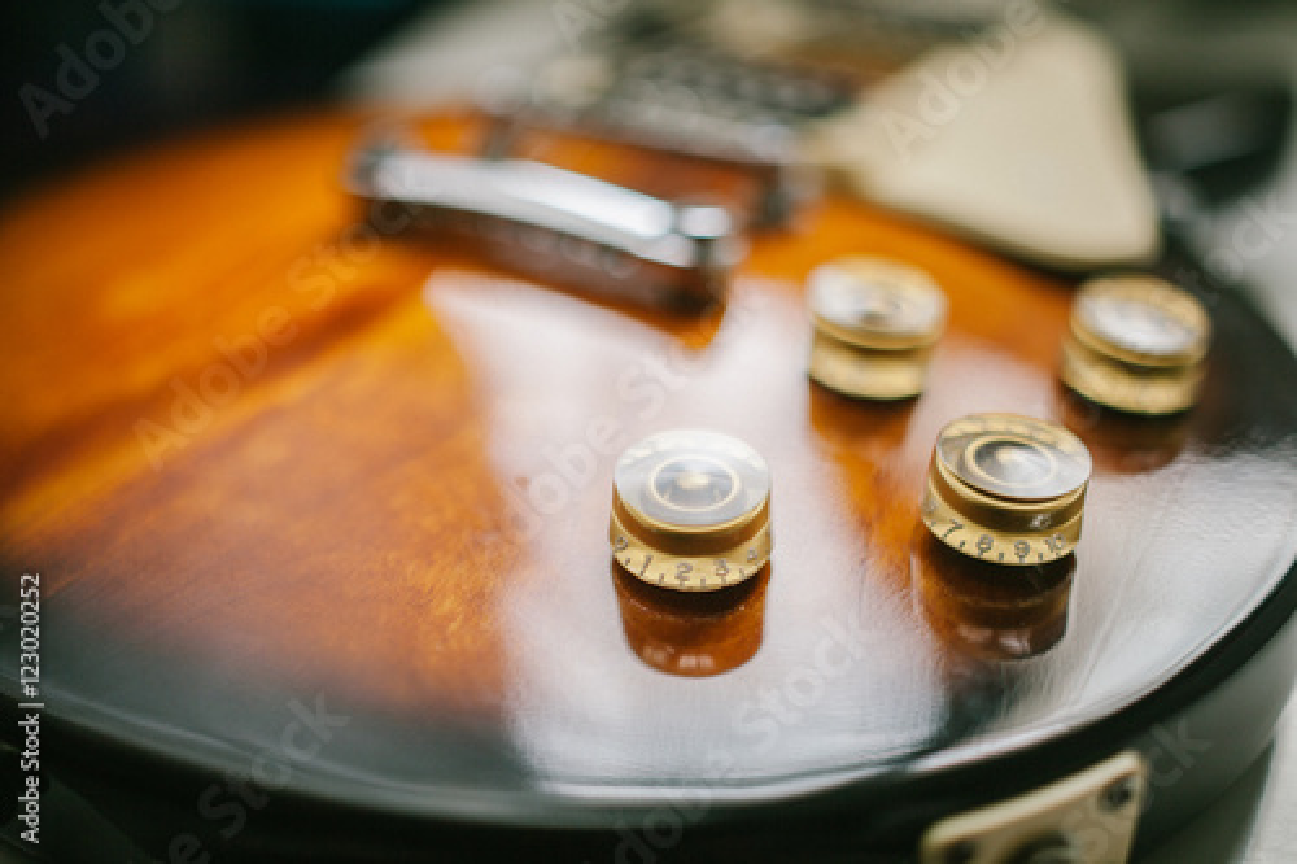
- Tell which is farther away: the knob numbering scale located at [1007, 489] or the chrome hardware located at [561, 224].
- the chrome hardware
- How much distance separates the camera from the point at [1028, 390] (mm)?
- about 339 millimeters
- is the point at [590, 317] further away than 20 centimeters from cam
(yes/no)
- yes
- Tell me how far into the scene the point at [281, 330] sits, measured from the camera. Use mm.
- about 356 millimeters
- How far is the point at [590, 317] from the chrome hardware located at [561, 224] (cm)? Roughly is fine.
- about 2 centimeters
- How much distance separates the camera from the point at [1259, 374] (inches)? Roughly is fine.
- about 13 inches
